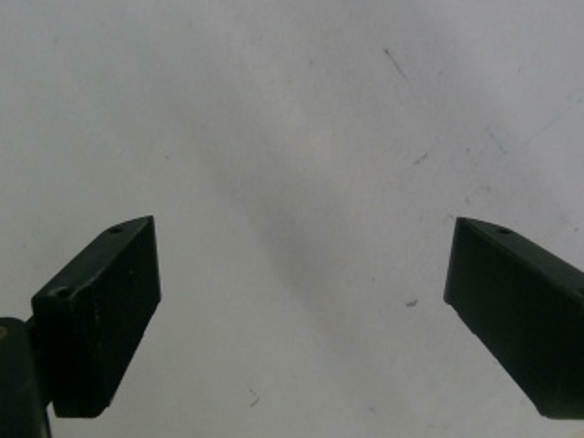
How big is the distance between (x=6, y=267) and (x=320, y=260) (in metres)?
0.140

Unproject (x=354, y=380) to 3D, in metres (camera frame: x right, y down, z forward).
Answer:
(0.028, 0.072, 0.179)

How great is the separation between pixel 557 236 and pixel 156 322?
0.176 m

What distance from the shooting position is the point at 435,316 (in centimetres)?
17.6

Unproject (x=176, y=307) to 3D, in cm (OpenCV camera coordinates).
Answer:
(-5.1, 3.9, 17.3)

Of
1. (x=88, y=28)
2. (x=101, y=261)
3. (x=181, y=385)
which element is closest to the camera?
(x=101, y=261)

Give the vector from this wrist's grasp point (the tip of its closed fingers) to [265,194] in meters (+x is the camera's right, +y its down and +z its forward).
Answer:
(-0.013, -0.017, 0.054)

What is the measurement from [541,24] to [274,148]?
0.374 ft

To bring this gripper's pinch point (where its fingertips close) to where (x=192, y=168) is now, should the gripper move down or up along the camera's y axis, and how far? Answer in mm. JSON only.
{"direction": "up", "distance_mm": 27}

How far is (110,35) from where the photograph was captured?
0.510ft

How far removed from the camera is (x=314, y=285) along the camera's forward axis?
17.3 centimetres

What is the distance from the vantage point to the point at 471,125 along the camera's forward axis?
165 millimetres

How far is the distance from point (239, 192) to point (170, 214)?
31 millimetres

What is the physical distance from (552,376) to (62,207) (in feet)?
0.575

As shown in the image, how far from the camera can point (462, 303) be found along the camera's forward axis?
0.344 ft

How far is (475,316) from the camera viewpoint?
0.097 m

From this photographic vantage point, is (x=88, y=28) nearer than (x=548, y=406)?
No

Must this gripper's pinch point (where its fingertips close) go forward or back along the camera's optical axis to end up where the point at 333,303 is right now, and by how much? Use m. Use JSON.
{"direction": "forward", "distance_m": 0.061}

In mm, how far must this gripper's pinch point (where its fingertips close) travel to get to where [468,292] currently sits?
45

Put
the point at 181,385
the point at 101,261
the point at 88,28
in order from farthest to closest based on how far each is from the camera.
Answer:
the point at 181,385 > the point at 88,28 > the point at 101,261

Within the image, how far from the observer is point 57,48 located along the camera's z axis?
0.156 m

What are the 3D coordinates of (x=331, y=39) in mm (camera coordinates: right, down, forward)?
(15, -71, 159)

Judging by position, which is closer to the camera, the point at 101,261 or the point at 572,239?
the point at 101,261

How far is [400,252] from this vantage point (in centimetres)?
17.2

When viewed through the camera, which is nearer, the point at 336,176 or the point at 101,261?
the point at 101,261

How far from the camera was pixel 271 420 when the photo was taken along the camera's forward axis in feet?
0.595

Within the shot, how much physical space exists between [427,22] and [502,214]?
0.084 metres
